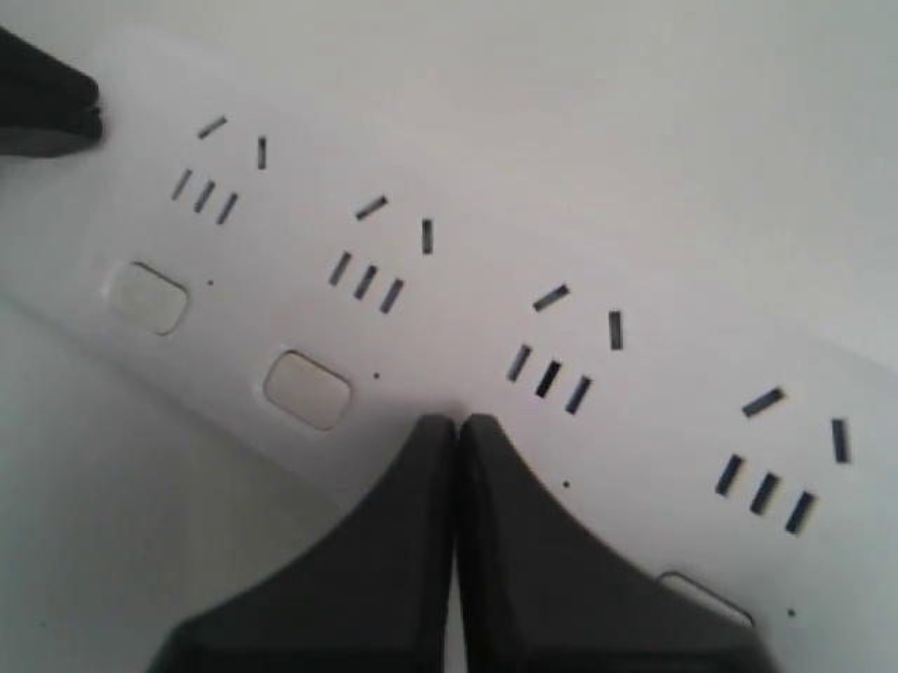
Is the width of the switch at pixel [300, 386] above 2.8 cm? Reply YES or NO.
NO.

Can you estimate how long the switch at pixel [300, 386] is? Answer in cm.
Roughly 1.7 cm at its longest.

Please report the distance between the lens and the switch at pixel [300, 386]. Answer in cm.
Somewhere near 13.9 cm.

